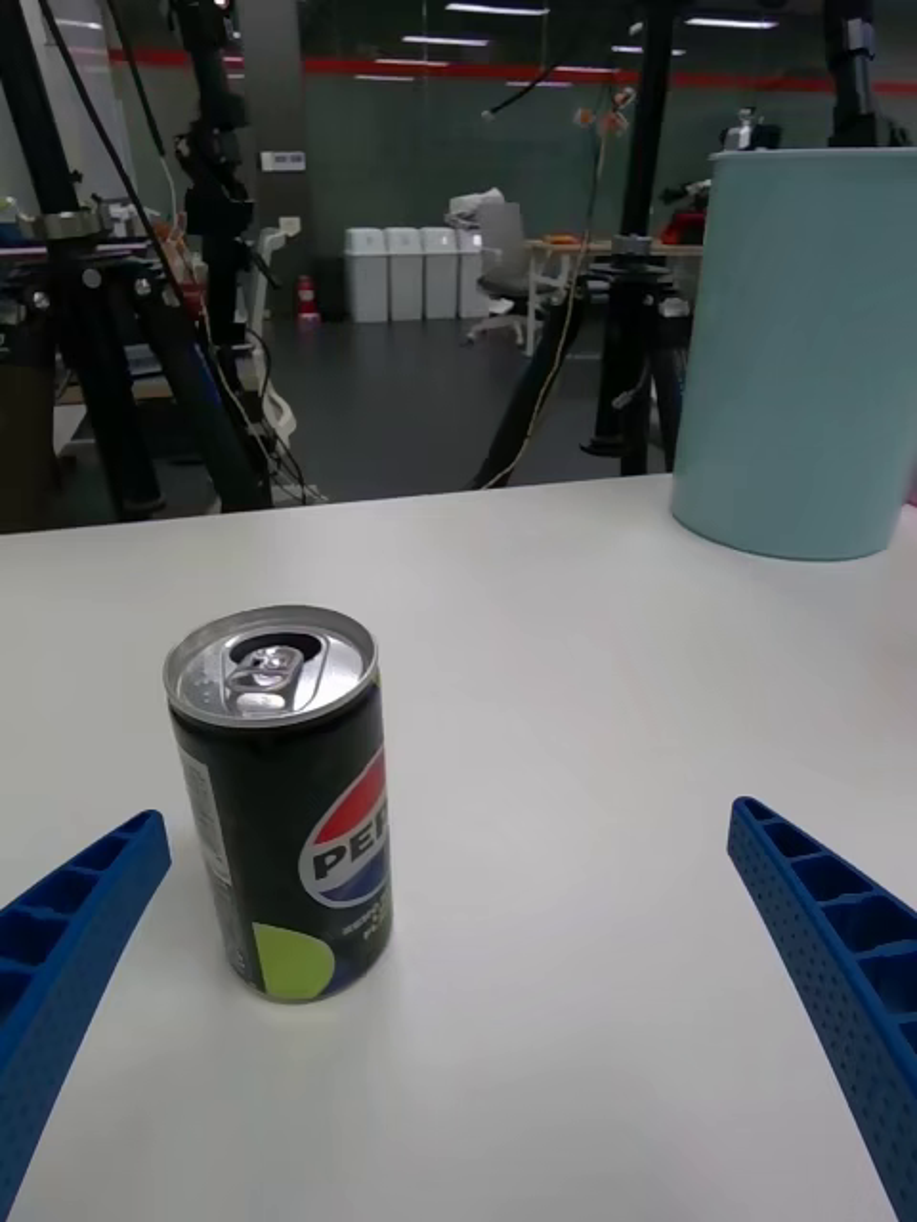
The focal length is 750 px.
The can has a width of 1.9 in.
The longest measurement of the can is around 4.3 in.
Of the can and the light blue bin, the more distant from the viewpoint is the light blue bin.
